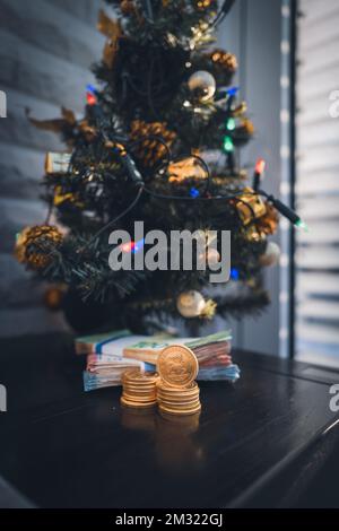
Prompt: Guess how far the spot at (121, 99) is from the lens. Answer in metres.
Response: Close to 0.519 m.

Prompt: How far into the scene is the bundle of banknotes located at (147, 355), counting from the camera? Answer in metres.
Response: 0.411 m, roughly.

Prompt: Please report the distance between the lens and the stack of gold coins located at (177, 381). Answer in metres.
Response: The depth is 0.372 m.

Prompt: How much distance separates the camera from the spot at (175, 172)? Answer in metres.
Response: Around 0.472 m.

Prompt: How long would a straight line from the gold coin located at (177, 365) to the stack of gold coins located at (177, 381) be? Answer in metres.
Response: They're about 0.012 m apart.

